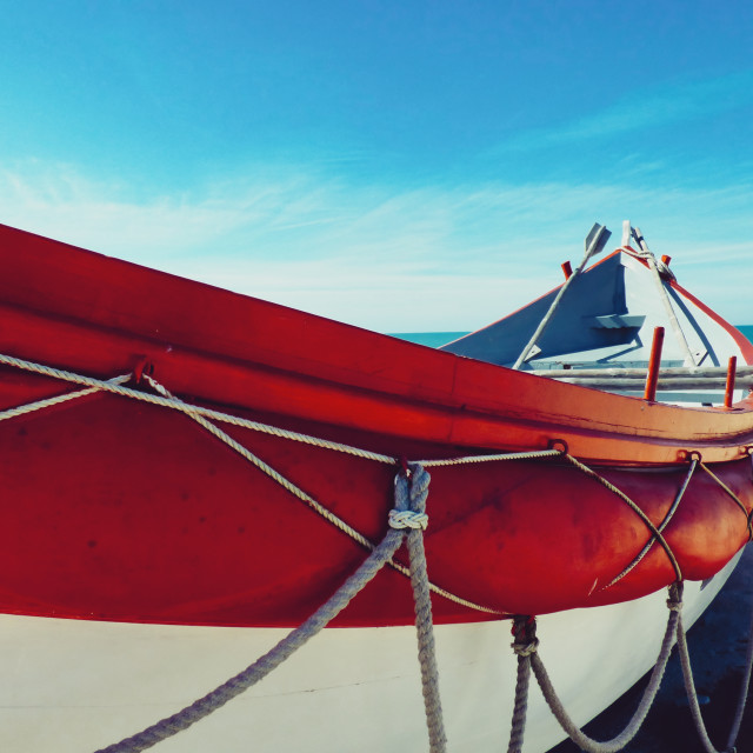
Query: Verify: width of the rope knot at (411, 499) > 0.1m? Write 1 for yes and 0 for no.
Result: 0
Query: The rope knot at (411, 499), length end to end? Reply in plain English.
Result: I'd guess 0.14m.
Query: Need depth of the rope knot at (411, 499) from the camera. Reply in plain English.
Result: About 1.69m from the camera.
